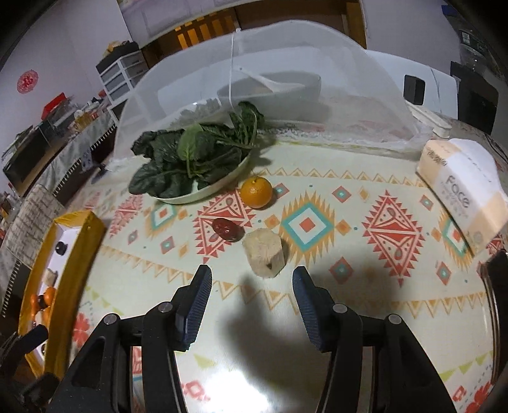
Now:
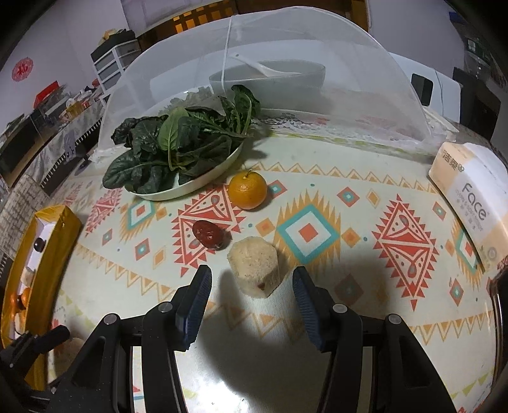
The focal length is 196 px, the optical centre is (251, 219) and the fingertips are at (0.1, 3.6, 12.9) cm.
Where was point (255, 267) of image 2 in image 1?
[264, 250]
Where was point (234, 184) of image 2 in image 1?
[245, 188]
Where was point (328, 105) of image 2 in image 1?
[325, 113]
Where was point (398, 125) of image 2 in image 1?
[390, 127]
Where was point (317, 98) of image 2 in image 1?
[315, 108]
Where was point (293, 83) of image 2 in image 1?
[292, 96]
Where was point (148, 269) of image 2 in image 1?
[174, 261]
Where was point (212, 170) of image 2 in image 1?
[226, 177]
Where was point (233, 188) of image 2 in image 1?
[244, 191]
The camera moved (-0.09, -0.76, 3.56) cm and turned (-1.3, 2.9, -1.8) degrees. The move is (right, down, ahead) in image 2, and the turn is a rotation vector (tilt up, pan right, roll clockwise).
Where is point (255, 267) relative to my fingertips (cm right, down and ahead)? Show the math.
Same point in image 1: (264, 250)
Lens distortion: small
Corrected for the turn = (264, 250) rotated by (1.3, -2.9, 1.8) degrees = (253, 246)
Shift in y = 246 - 267 = -21 px
Pixels from centre = 246 - 219 = 27 px
Depth = (focal length * move down - pixels from centre * move ahead) / shift = (196 * (-0.76) - 27 * 3.56) / (-21) = (-148.96 - 96.12) / (-21) = -245.08 / (-21) = 11.7 cm
Right of the camera = (x - centre x) * depth / focal length = (255 - 251) * 11.7 / 196 = 0.2 cm
Down from the camera = (y - centre y) * depth / focal length = (267 - 219) * 11.7 / 196 = 2.9 cm
Offset = (right, down, depth) - fingertips = (0.2, 2.9, 11.7) - (0.1, 3.6, 12.9) = (0.1, -0.7, -1.2) cm
Would the fingertips close on that exact spot? maybe
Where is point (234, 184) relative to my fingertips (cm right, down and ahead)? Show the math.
Same point in image 1: (245, 188)
Lens distortion: small
Corrected for the turn = (245, 188) rotated by (1.3, -2.9, 1.8) degrees = (236, 183)
Shift in x = 236 - 234 = 2 px, too small to triangulate
Estimated depth: about 16.2 cm
Right of the camera = (x - centre x) * depth / focal length = (234 - 251) * 16.2 / 196 = -1.4 cm
Down from the camera = (y - centre y) * depth / focal length = (184 - 219) * 16.2 / 196 = -2.9 cm
Offset = (right, down, depth) - fingertips = (-1.4, -2.9, 16.2) - (0.1, 3.6, 12.9) = (-1.5, -6.5, 3.3) cm
Would the fingertips close on that exact spot? no
